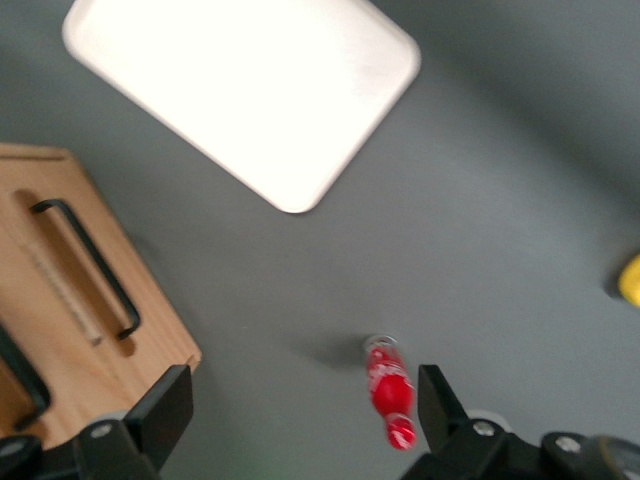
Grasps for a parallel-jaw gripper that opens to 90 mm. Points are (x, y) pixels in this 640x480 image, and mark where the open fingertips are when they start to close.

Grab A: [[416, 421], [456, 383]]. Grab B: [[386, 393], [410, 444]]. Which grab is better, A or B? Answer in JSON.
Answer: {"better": "B", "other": "finger_hits_object"}

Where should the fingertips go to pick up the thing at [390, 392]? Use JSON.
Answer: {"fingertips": [[373, 420], [417, 408]]}

